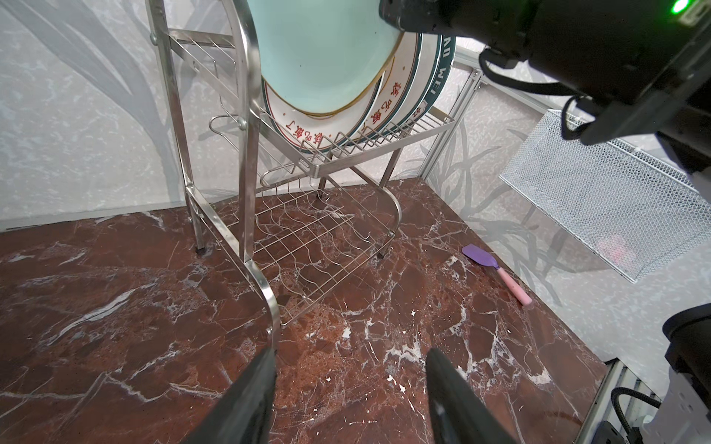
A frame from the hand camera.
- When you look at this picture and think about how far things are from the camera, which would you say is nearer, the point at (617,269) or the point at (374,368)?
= point at (374,368)
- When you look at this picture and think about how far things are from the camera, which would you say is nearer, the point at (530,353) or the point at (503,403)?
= point at (503,403)
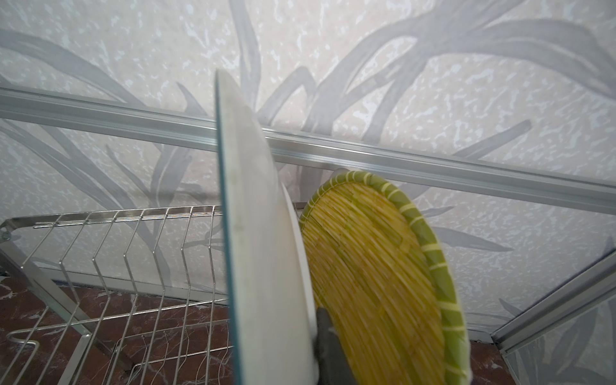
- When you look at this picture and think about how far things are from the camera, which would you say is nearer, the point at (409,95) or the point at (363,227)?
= point at (363,227)
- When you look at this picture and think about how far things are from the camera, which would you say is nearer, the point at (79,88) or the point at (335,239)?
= point at (335,239)
